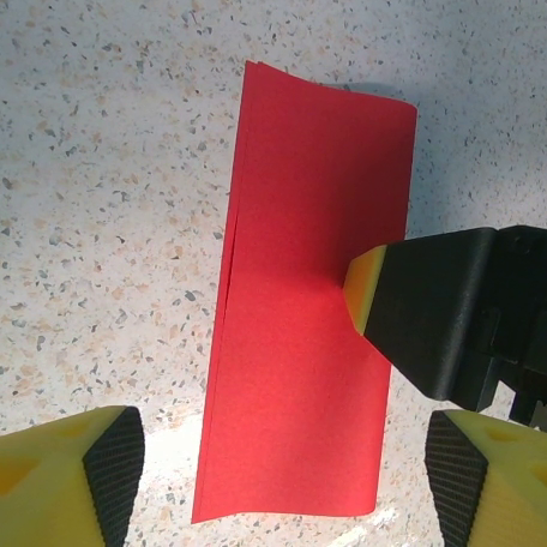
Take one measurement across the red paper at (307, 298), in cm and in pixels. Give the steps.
Real size ≈ 19.7 cm
Opposite edges: (283, 512), (332, 89)
Size in the image = √((332 − 283)² + (512 − 89)²) = 426 px
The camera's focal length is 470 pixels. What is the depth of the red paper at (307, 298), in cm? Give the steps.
Distance from the camera = focal length × real size ÷ size in the image = 470 × 19.7 ÷ 426 = 21.7 cm
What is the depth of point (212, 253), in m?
0.187
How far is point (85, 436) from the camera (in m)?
0.074
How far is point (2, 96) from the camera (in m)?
0.143
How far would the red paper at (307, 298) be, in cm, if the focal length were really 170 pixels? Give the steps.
Distance from the camera = focal length × real size ÷ size in the image = 170 × 19.7 ÷ 426 = 7.9 cm
